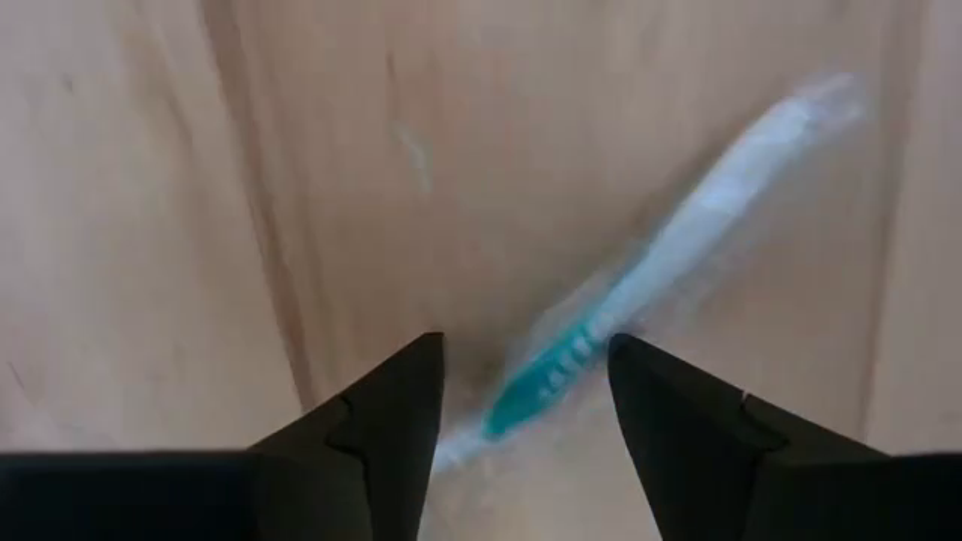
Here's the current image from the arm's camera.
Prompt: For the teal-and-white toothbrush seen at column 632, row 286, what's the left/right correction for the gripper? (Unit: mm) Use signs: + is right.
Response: 24

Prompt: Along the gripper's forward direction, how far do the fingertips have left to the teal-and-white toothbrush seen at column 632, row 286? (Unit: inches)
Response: 0.3

